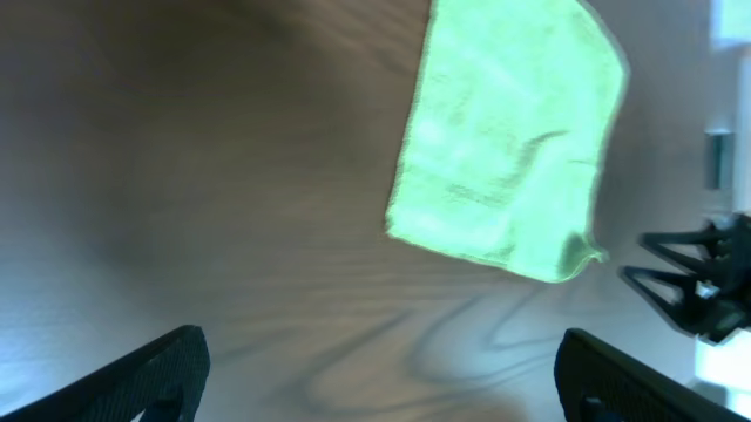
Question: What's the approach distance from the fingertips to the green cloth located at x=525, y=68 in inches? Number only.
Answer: 13.2

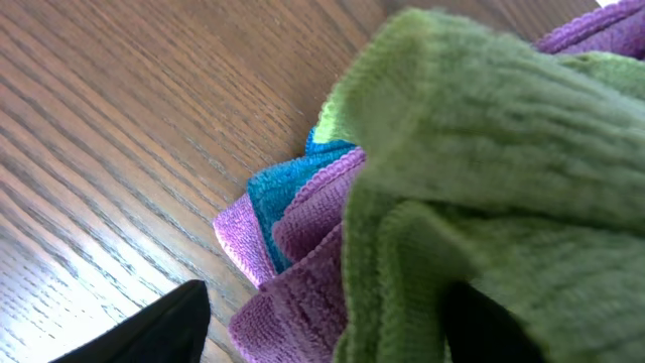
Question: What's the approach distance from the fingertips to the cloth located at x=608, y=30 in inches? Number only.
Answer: 2.8

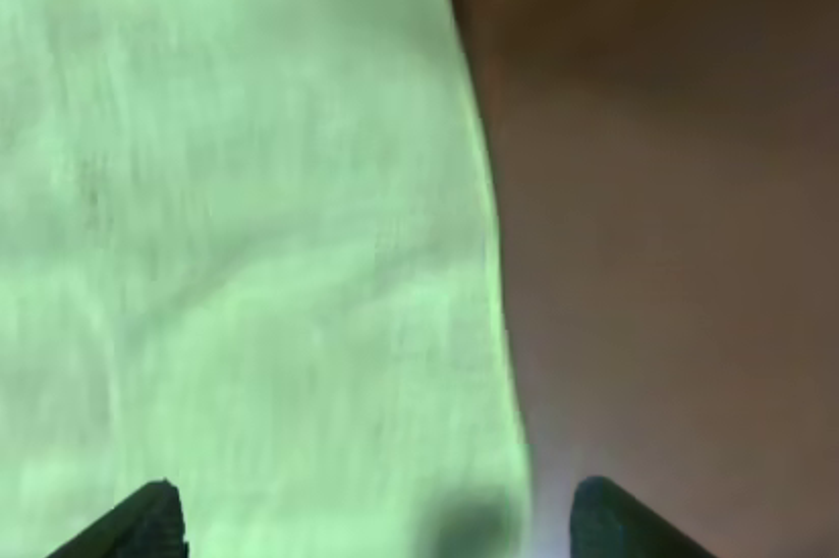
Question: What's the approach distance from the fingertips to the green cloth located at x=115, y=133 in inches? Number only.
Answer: 7.1

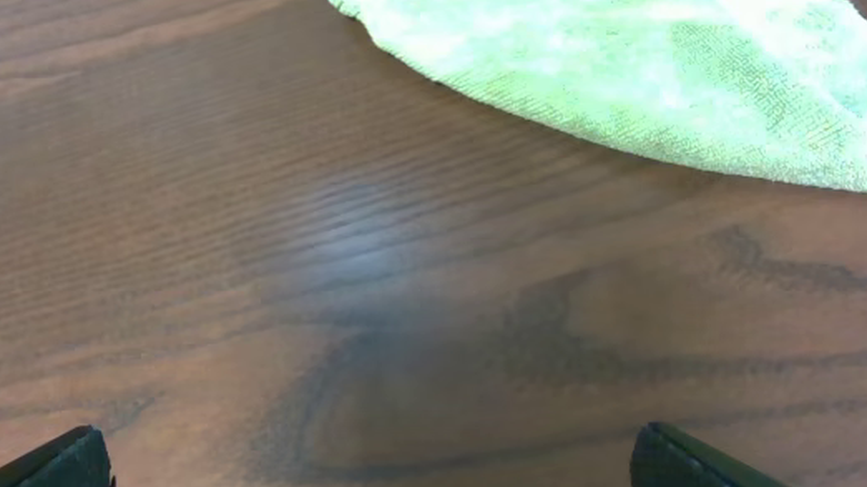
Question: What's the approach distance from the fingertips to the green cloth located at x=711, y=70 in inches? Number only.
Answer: 5.6

